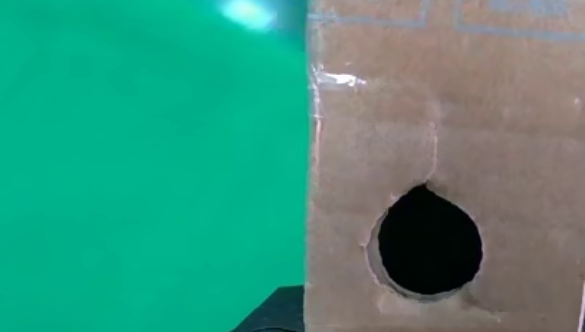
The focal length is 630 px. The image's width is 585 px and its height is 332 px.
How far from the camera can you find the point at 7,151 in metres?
0.565

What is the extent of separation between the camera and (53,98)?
570mm

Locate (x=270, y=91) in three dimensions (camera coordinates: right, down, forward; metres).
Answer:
(-0.015, -0.060, 0.541)

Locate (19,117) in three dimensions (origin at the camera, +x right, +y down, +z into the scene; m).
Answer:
(-0.220, -0.037, 0.571)

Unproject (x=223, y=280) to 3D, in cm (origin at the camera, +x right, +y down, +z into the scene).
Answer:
(-5.3, 9.1, 50.3)

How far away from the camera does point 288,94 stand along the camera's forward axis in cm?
53.8

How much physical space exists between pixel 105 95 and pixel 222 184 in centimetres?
12.6

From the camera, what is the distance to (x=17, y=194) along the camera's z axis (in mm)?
553

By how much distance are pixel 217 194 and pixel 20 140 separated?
17.1 centimetres

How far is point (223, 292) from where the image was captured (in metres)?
0.501

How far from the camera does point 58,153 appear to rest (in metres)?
0.556

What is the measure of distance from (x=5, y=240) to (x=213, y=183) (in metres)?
0.172

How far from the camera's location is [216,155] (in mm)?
532

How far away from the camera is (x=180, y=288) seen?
1.667 ft

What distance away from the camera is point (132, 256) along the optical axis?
20.53 inches

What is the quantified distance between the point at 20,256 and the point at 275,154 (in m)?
0.217
